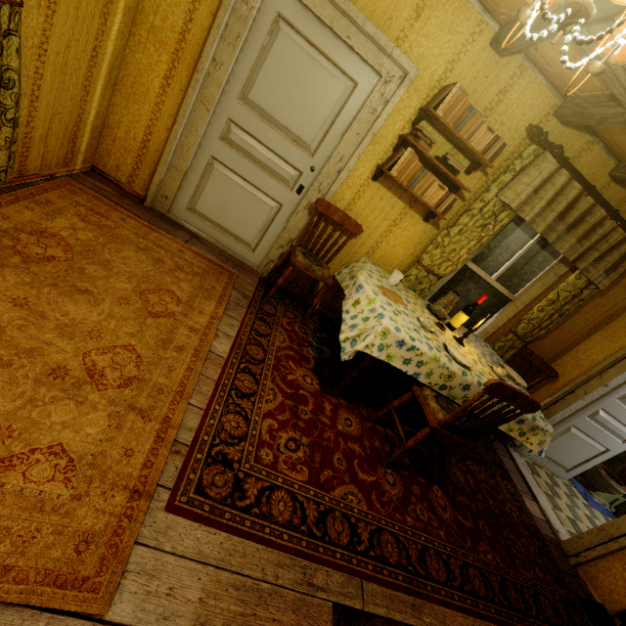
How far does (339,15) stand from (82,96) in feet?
6.89

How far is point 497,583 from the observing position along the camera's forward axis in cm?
223

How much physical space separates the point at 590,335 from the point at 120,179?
5660mm

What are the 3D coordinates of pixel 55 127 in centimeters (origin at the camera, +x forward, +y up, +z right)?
(236, 140, -194)

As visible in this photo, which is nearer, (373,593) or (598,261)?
(373,593)

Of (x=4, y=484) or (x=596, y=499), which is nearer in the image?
(x=4, y=484)

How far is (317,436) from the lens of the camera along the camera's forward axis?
2.24 m

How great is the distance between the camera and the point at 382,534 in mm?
1961

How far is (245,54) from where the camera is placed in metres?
2.62

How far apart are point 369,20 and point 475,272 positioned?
2575mm

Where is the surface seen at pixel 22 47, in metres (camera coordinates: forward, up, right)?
(1.81, 1.53, -1.67)

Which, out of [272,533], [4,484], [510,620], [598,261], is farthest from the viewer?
[598,261]

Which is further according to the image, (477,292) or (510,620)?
(477,292)

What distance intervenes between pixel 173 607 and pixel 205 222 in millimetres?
3075

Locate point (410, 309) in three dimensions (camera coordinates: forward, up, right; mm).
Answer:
(2830, 31, 880)

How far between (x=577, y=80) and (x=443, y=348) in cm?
227

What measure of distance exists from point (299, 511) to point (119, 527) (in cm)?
89

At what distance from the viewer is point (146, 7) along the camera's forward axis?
8.02ft

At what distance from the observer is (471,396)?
99.5 inches

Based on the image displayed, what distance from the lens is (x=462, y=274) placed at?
11.8ft

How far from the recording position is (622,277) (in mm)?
3500

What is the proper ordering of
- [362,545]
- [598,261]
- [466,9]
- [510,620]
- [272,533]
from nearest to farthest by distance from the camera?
[272,533] < [362,545] < [510,620] < [466,9] < [598,261]

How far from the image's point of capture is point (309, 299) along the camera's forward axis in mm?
3740
